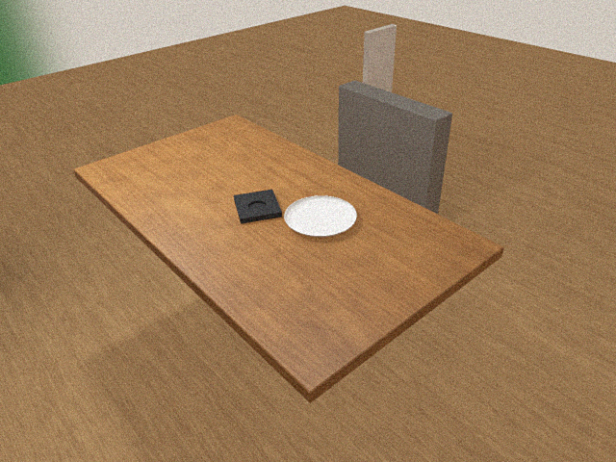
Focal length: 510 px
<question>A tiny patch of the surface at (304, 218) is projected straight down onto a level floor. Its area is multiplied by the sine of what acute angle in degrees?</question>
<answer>90 deg</answer>
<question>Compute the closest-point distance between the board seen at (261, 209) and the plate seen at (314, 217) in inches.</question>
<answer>0.3 inches</answer>
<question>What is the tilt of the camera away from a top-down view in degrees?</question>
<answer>54 deg</answer>
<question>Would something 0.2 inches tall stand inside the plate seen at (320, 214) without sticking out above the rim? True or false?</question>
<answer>True</answer>
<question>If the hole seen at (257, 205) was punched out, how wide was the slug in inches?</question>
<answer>1.7 inches</answer>
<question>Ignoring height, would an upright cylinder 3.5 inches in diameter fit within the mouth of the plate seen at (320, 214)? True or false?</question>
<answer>True</answer>
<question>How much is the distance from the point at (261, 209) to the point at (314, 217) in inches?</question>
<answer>5.2 inches</answer>
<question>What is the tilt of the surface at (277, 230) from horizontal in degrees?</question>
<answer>0 deg</answer>
